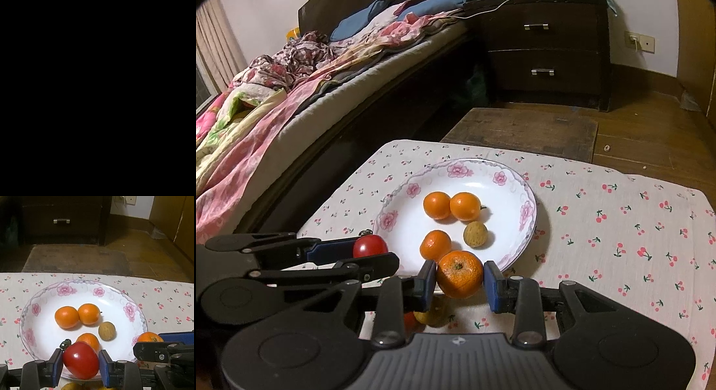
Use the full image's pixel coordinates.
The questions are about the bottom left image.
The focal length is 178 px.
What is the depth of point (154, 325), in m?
0.30
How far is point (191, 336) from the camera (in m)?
0.15
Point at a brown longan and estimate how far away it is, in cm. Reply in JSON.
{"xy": [106, 331], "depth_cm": 25.4}
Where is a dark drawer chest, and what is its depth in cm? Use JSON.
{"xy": [64, 205], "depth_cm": 84.8}
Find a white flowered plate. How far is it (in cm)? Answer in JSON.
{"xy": [45, 300], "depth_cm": 28.9}
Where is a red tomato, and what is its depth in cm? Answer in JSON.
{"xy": [80, 360], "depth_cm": 14.5}
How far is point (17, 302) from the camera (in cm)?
31.2
